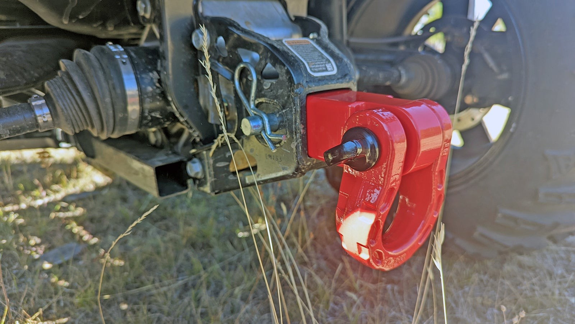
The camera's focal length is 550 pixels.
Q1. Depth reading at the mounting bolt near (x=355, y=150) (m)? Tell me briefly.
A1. Around 0.399 metres.

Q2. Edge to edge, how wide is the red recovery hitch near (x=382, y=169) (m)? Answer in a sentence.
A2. That'd be about 0.084 metres.

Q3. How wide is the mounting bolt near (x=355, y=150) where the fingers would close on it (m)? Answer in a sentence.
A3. My estimate is 0.042 metres.

